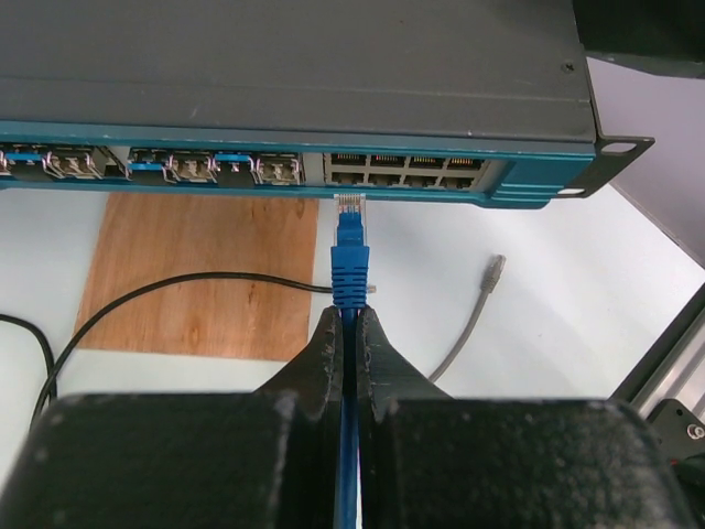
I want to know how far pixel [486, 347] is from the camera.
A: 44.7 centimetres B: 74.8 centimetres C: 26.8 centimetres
A: 44.7 centimetres

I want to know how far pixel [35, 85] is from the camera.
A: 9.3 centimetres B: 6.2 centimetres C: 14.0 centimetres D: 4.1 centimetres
C: 14.0 centimetres

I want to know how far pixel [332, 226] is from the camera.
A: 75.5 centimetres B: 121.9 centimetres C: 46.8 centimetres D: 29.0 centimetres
C: 46.8 centimetres

